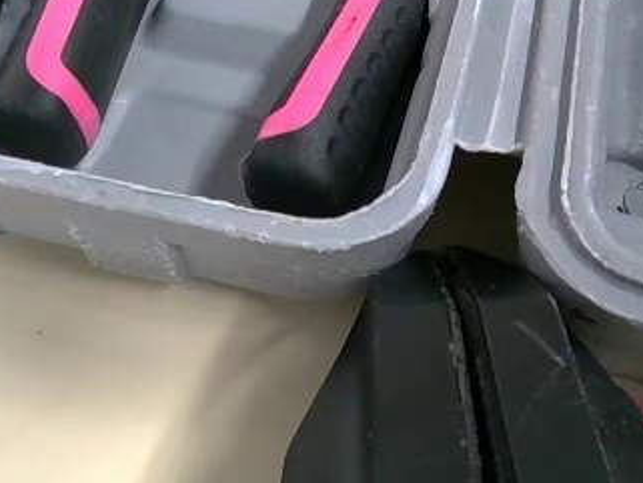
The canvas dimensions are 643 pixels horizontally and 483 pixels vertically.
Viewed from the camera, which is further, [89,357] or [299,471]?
[89,357]

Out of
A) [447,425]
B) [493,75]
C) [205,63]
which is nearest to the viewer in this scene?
[447,425]

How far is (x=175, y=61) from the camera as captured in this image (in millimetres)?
111

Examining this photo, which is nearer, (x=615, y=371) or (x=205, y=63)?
(x=615, y=371)

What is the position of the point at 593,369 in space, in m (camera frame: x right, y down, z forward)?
(0.023, 0.011, 0.067)

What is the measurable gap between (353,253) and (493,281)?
0.014 meters

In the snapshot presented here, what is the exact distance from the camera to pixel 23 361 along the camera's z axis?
9.9 cm

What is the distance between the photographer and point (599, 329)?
0.247 ft

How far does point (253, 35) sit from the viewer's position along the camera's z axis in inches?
4.23

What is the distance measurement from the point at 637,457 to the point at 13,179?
62 mm

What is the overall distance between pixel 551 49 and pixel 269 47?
0.133ft

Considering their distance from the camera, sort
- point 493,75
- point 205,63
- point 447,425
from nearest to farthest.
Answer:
1. point 447,425
2. point 493,75
3. point 205,63

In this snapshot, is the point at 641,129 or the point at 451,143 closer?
the point at 451,143

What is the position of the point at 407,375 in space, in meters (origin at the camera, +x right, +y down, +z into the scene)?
(0.007, 0.011, 0.065)

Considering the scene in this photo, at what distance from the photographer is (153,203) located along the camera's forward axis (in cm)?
7.7

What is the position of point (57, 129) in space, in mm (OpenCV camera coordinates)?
(-30, -13, 92)

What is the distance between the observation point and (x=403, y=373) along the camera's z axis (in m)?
0.065

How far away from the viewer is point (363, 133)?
0.287ft

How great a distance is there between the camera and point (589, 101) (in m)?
0.081

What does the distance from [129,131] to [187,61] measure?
0.013 meters

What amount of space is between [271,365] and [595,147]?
0.045 meters

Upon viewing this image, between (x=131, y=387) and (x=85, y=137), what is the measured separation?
0.030m

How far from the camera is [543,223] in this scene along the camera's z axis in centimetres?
7.5
